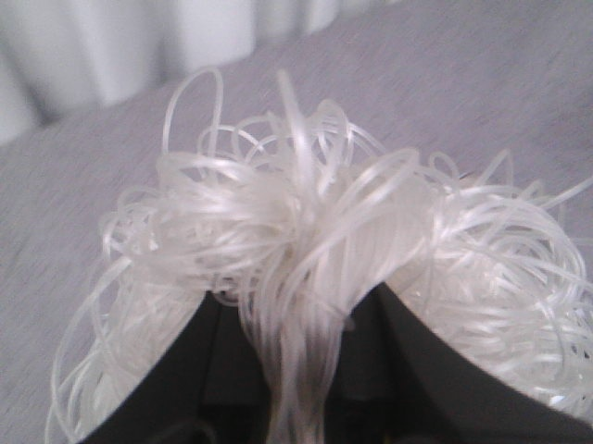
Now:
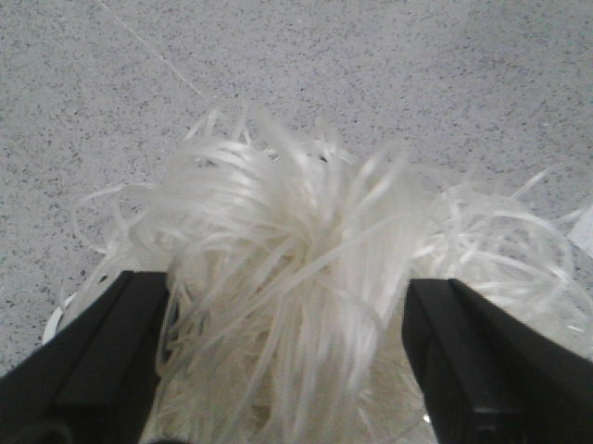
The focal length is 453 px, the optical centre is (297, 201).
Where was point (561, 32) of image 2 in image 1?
out of view
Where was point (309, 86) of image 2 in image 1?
[473, 143]
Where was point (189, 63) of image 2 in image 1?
[405, 121]
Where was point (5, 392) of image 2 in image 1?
on the gripper
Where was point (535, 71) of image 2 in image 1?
out of view
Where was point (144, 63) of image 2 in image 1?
[381, 118]
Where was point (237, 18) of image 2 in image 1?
[433, 98]
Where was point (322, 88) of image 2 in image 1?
[480, 145]
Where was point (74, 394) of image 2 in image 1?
on the gripper
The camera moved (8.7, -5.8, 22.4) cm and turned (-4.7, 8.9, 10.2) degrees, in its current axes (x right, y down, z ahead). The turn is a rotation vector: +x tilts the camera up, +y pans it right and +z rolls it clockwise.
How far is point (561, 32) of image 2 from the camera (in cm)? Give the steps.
In image 1: out of view, so can't triangulate
Estimated depth ~ 32.6 cm
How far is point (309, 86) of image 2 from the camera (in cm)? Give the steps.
In image 1: (473, 143)
Lens distortion: small
Corrected for the turn = (473, 143) rotated by (4.7, -8.9, -10.2) degrees = (383, 85)
Shift in x = 383 - 309 = 74 px
Pixels from centre = 383 - 297 = 86 px
Depth = (focal length * move right - pixels from centre * move ahead) / shift = (453 * 8.7 - 86 * 22.4) / 74 = (3941.1 - 1926.4) / 74 = 2014.7 / 74 = 27.2 cm
